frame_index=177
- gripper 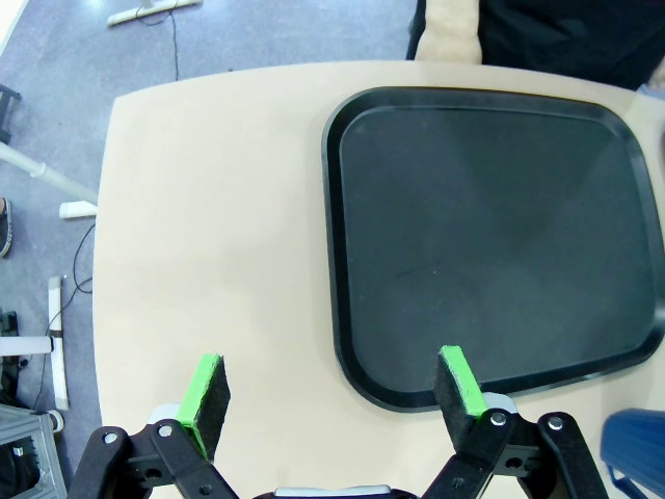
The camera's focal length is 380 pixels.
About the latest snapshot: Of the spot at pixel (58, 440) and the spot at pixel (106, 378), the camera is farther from the spot at pixel (58, 440).
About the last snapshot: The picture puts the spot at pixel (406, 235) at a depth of 0.295 metres.
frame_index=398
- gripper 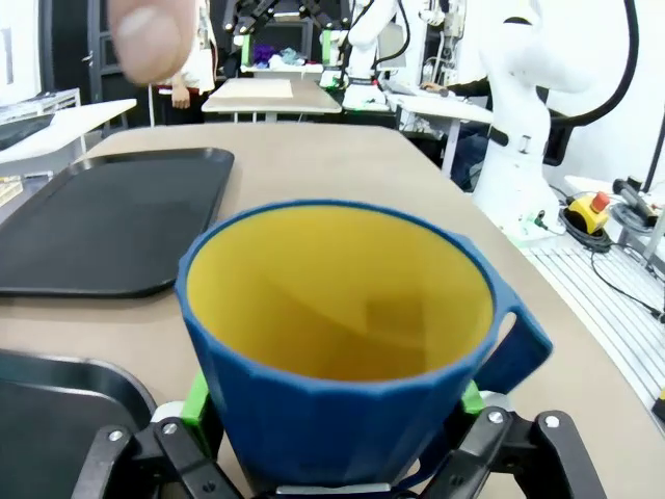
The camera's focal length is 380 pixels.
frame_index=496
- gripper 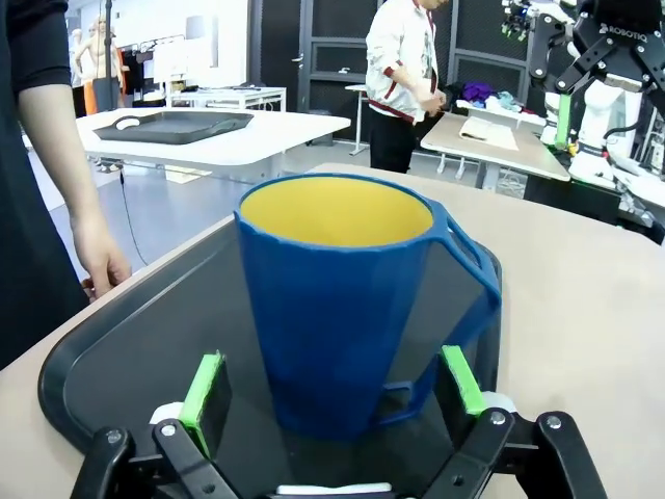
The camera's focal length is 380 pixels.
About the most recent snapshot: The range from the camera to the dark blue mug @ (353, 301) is 0.124 metres.
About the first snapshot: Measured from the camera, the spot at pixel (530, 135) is 0.309 metres away.
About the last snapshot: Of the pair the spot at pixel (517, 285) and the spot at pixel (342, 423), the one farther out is the spot at pixel (517, 285).
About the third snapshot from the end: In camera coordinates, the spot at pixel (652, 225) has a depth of 0.290 metres.
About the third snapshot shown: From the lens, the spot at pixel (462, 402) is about 0.102 metres away.
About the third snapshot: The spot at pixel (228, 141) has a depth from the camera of 0.796 metres.
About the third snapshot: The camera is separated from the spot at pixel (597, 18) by 0.190 metres.
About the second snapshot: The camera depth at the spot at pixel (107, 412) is 0.165 metres.
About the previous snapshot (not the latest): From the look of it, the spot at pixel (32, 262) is 0.268 metres from the camera.
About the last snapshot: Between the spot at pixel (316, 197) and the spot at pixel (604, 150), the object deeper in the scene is the spot at pixel (604, 150).
